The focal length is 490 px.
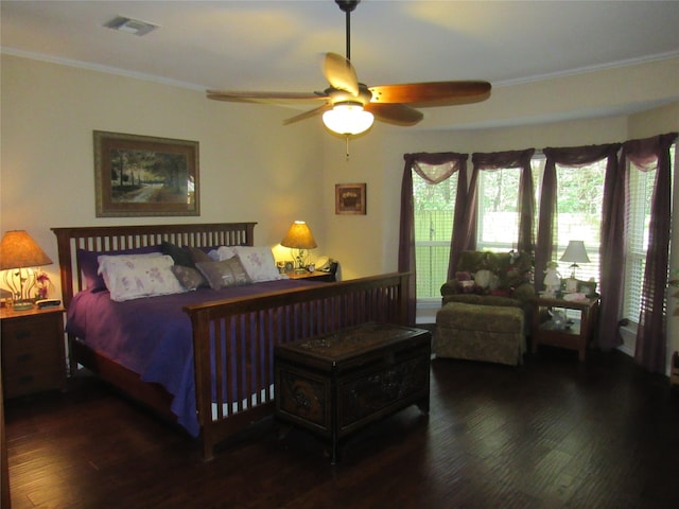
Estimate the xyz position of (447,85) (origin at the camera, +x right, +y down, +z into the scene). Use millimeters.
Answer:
(567, -890, 2578)

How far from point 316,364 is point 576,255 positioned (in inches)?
124

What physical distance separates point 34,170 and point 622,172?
5.15 metres

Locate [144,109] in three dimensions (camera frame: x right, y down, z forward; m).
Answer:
(-1.77, -1.32, 4.46)

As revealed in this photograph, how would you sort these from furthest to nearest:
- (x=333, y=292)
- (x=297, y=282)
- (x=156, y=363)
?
(x=297, y=282) → (x=333, y=292) → (x=156, y=363)

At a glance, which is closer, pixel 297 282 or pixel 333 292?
pixel 333 292

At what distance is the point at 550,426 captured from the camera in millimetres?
3191

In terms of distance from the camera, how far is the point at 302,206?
594 centimetres

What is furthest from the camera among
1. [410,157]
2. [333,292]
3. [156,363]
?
[410,157]

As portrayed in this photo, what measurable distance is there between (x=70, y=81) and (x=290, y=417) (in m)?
3.25

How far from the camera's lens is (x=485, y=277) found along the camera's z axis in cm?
502

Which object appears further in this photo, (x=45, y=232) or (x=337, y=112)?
(x=45, y=232)

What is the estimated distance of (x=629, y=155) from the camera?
454 cm

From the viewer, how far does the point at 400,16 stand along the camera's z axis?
3039 mm

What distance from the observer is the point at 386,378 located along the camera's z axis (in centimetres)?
301

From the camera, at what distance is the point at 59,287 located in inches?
158

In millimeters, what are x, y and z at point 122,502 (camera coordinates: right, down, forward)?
(-1054, 1204, 2381)

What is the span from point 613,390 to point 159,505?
3.33 m

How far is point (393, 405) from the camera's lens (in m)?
3.07

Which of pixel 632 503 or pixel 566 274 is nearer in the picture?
pixel 632 503

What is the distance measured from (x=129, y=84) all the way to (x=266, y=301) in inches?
105

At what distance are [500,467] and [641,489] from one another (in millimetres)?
682

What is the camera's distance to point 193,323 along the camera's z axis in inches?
105
